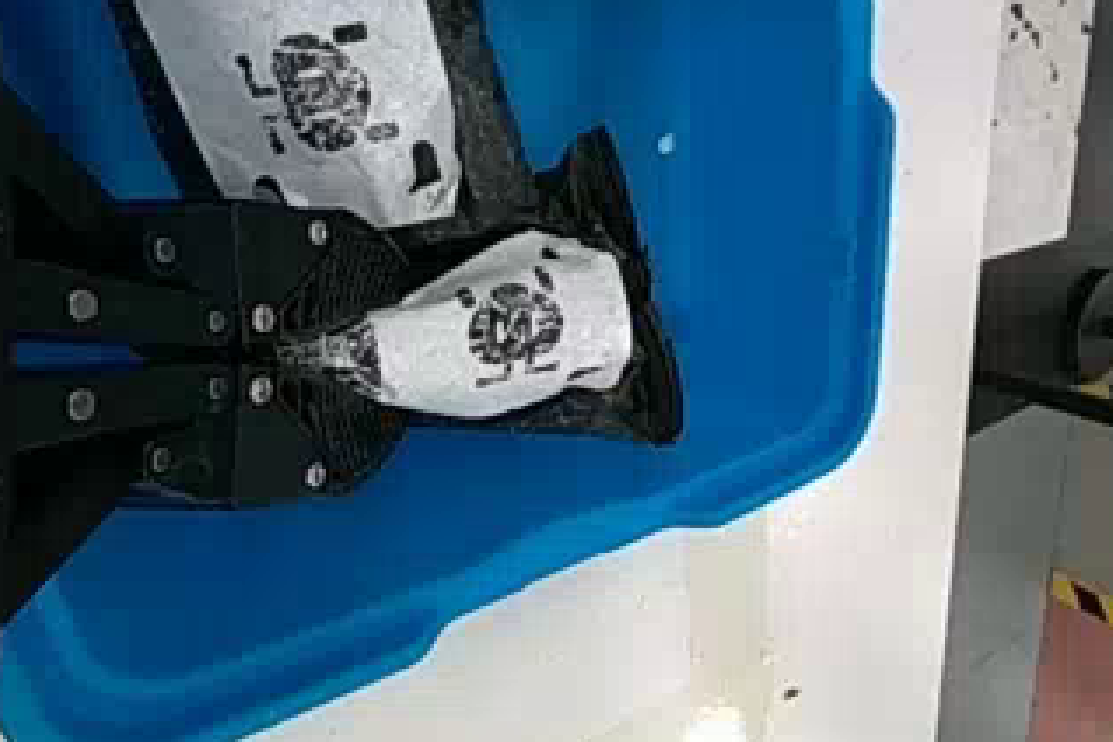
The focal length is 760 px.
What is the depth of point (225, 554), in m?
0.182
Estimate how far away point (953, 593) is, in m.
2.077
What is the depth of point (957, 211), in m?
0.388
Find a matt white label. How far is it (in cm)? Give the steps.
Position in the image: (285, 15)
Edges: (181, 98), (441, 61)
Apparent size = sqrt((441 - 181)^2 + (98 - 61)^2) = 263 px
Real size: about 5.6 cm
Distance = focal length * real size / apparent size = 760 * 5.6 / 263 = 16.2 cm
